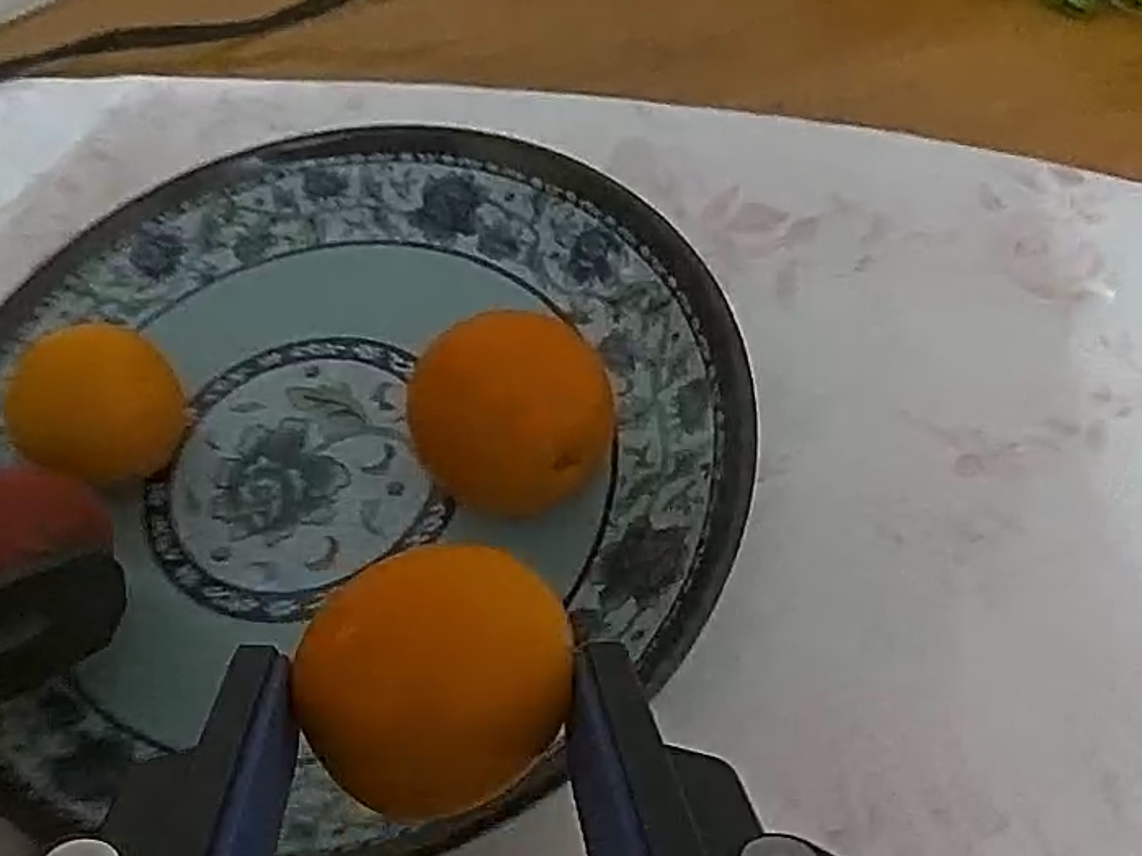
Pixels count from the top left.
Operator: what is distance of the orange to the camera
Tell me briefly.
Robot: From the viewpoint of this photo, the orange is 106 millimetres away.
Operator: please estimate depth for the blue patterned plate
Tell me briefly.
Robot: The estimated depth of the blue patterned plate from the camera is 195 millimetres.
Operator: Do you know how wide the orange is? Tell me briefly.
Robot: To fit around the orange, the fingers should spread 33 millimetres.
